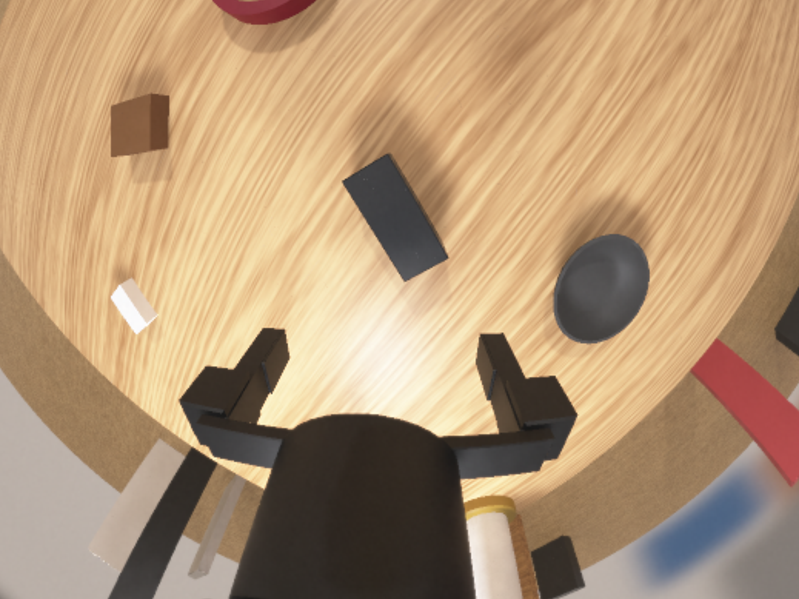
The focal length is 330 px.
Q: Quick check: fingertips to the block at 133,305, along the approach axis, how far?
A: About 8.4 centimeters
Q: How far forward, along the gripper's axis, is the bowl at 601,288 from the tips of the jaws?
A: About 9.3 centimeters
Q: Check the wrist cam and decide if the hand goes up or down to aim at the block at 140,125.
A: Up
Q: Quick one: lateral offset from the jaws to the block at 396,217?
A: Right by 0.7 centimeters
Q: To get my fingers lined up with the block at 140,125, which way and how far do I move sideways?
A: Left by 20.0 centimeters
